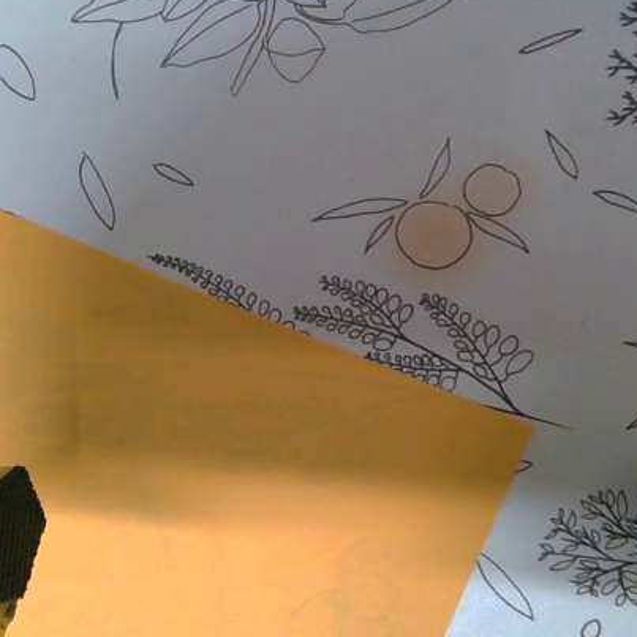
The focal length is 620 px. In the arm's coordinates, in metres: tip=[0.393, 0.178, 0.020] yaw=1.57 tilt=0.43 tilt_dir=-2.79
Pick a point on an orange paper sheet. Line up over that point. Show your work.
Orange paper sheet: at (242, 479)
Going straight down, the gripper lands at: (347, 474)
Offset right in the picture ≈ -0.017 m
Offset up in the picture ≈ -0.002 m
Picture right, in the arm's axes = (cos(yaw), sin(yaw)) = (cos(1.57), sin(1.57)) = (0.001, 1.000)
Picture up, in the arm's axes = (-sin(yaw), cos(yaw)) = (-1.000, 0.001)
Move = offset right × picture right + offset up × picture up = -0.017 × (0.001, 1.000) + (-0.002) × (-1.000, 0.001) = (0.002, -0.017) m
New position = tip + move = (0.393, 0.178) + (0.002, -0.017) = (0.395, 0.161) m
Distance to move = √(0.002² + (-0.017)²) = 0.017 m
Lined up already (within 0.02 m)? 0.017 < 0.02, so yes
